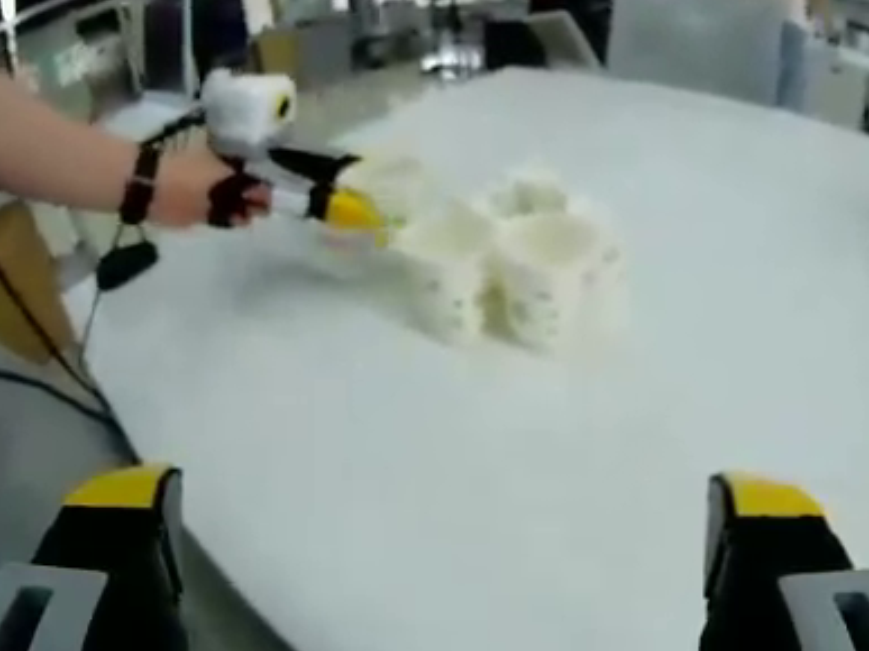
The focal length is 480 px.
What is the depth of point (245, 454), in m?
0.304
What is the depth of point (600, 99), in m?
0.930
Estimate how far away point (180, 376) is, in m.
0.375
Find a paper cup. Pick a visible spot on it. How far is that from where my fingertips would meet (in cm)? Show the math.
Where the fingertips would meet: at (477, 463), depth ≈ 12.8 cm
Paper cup: at (443, 250), depth ≈ 34.8 cm
Forward = object depth - fingertip depth = 34.8 - 12.8 = 22.0 cm
Right of the fingertips ≈ -0.7 cm
Down from the fingertips ≈ -6.9 cm
Distance = sqrt(forward^2 + right^2 + down^2) = sqrt(22.0^2 + (-0.7)^2 + (-6.9)^2) = 23.1 cm
